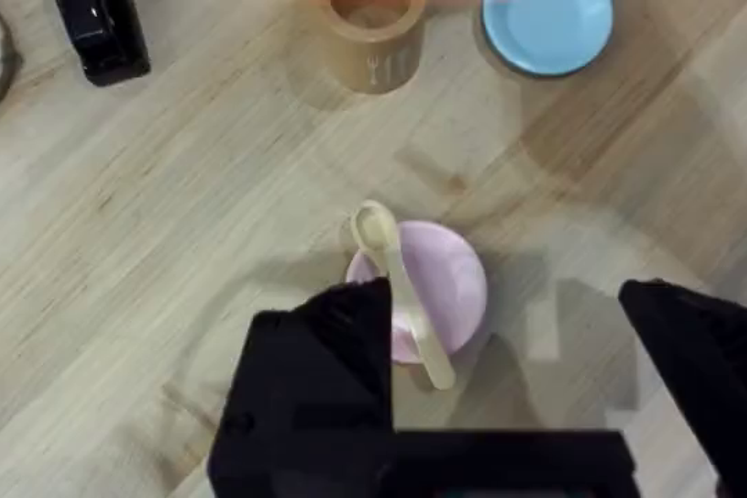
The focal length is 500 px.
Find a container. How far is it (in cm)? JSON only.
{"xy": [367, 33], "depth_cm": 25.5}
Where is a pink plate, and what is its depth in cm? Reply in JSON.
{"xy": [441, 285], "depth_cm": 28.9}
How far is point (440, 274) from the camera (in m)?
0.290
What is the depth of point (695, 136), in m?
0.312
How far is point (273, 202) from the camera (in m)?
0.298
